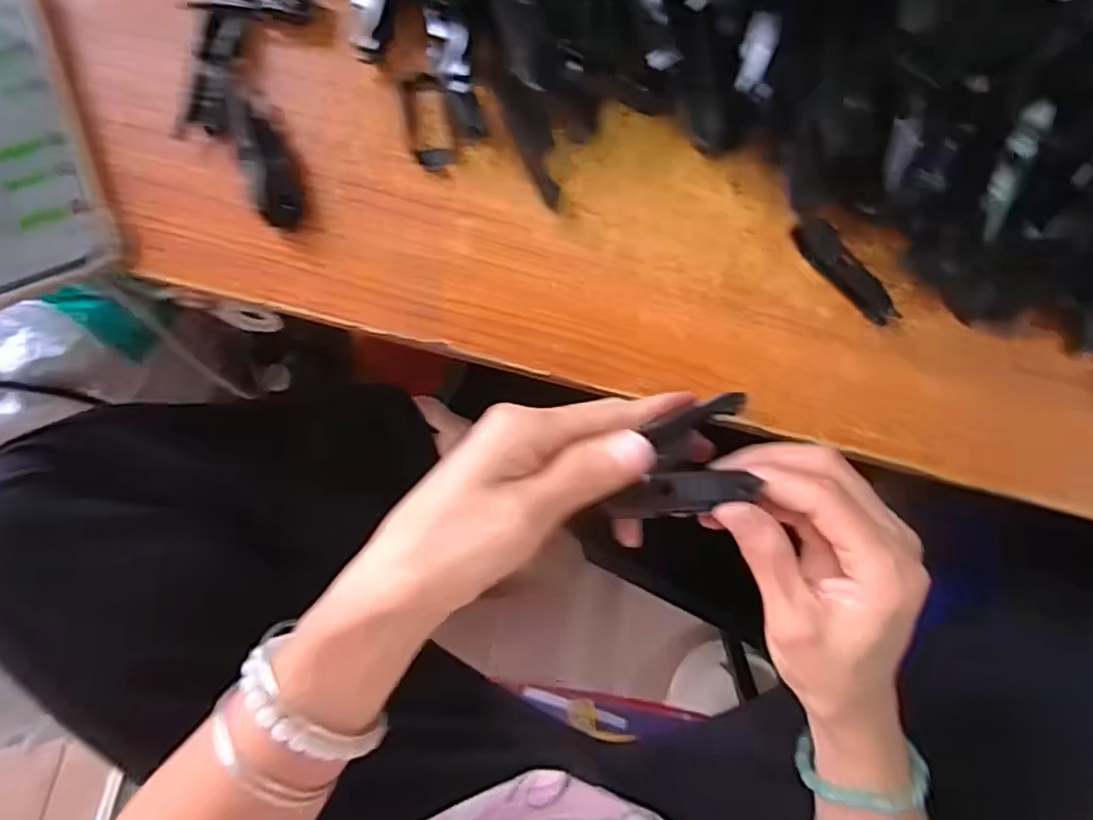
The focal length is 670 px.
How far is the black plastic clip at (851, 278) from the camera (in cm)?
33.0
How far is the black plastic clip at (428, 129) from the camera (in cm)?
33.5
